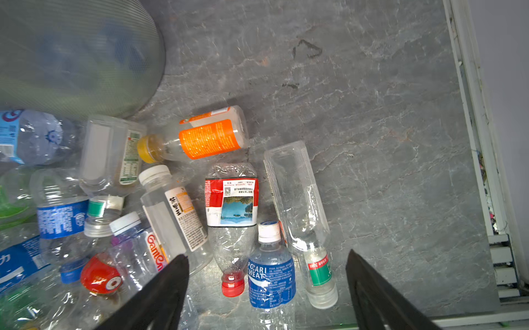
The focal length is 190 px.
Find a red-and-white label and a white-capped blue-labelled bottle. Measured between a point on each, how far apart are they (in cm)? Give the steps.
Red-and-white label: pixel (232, 195), depth ≈ 26.3 cm
White-capped blue-labelled bottle: pixel (270, 263), depth ≈ 23.2 cm
Offset across the image ≈ 9.1 cm
Depth offset = 26.3 − 23.2 = 3.1 cm
Distance = √(offset across the image² + depth offset²) = √(9.1² + 3.1²) = 9.6 cm
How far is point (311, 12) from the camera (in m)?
0.318
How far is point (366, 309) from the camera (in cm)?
7.8
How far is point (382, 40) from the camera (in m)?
0.309
